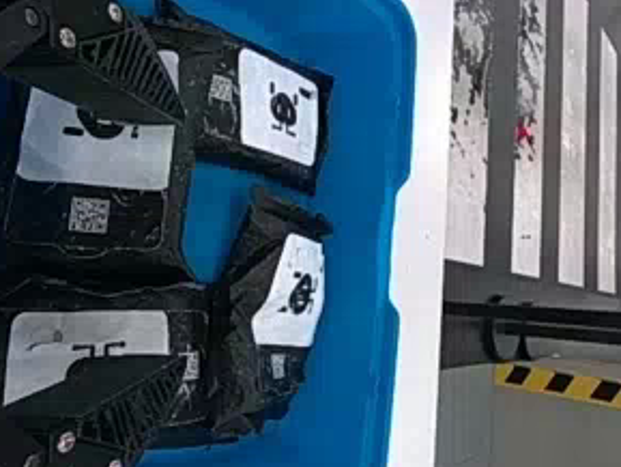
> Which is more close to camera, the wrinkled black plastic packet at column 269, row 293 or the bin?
the wrinkled black plastic packet
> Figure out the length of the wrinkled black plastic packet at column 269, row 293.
around 133 mm
